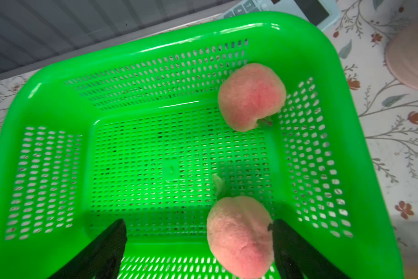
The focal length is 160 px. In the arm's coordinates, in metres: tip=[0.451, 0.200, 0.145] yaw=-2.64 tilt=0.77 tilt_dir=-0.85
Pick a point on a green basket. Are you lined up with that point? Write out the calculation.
Green basket: pixel (362, 150)
Spot straight below the gripper: (216, 212)
Offset right in the image ≈ 0.117 m
Offset up in the image ≈ 0.047 m
Image right, in the arm's axes = (cos(yaw), sin(yaw)) = (cos(-2.64), sin(-2.64)) = (-0.877, -0.481)
Image up, in the arm's axes = (-sin(yaw), cos(yaw)) = (0.481, -0.877)
Move = offset right · image right + offset up · image up = 0.117 · (-0.877, -0.481) + 0.047 · (0.481, -0.877) = (-0.080, -0.097) m
Goal = tip + move = (0.451, 0.200) + (-0.080, -0.097) = (0.371, 0.103) m
Length of the move = √((-0.080)² + (-0.097)²) = 0.126 m
Lined up (within 0.02 m)? 0.126 ≥ 0.02, so no
